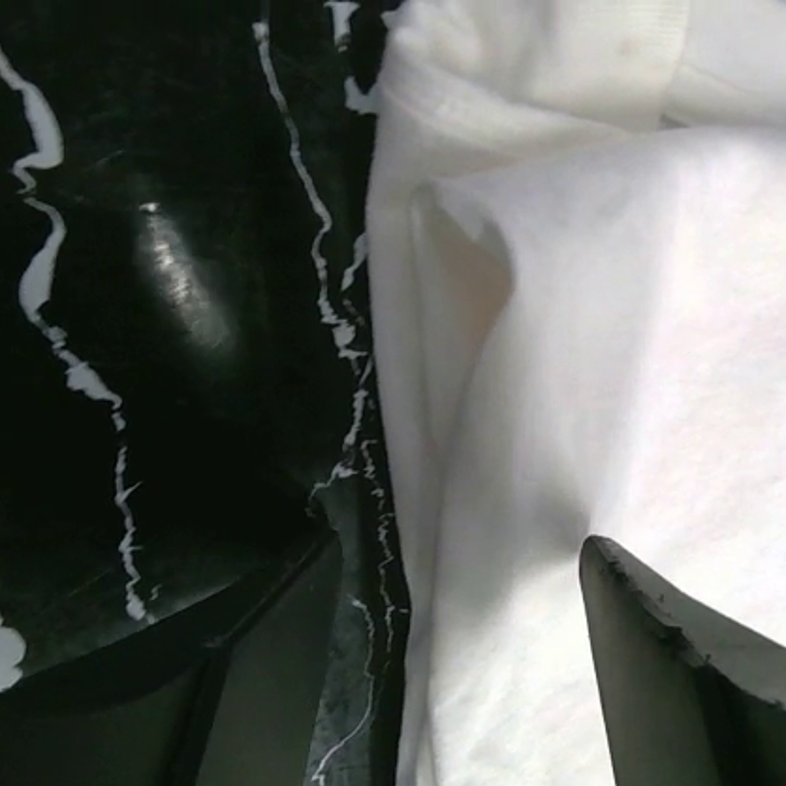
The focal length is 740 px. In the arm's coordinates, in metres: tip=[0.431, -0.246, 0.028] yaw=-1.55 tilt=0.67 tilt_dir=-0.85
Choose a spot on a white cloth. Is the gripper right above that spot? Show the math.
White cloth: pixel (739, 348)
Going straight down, the gripper lands at: (455, 553)
Gap right in the image ≈ 0.065 m
Gap up in the image ≈ 0.036 m
Image right, in the arm's axes = (cos(yaw), sin(yaw)) = (cos(-1.55), sin(-1.55)) = (0.021, -1.000)
Image up, in the arm's axes = (-sin(yaw), cos(yaw)) = (1.000, 0.021)
Move = gap right × image right + gap up × image up = 0.065 × (0.021, -1.000) + 0.036 × (1.000, 0.021) = (0.037, -0.064) m
New position = tip + move = (0.431, -0.246) + (0.037, -0.064) = (0.468, -0.310) m
Distance to move = √(0.037² + (-0.064)²) = 0.074 m
Lined up (within 0.02 m)? 0.074 ≥ 0.02, so no
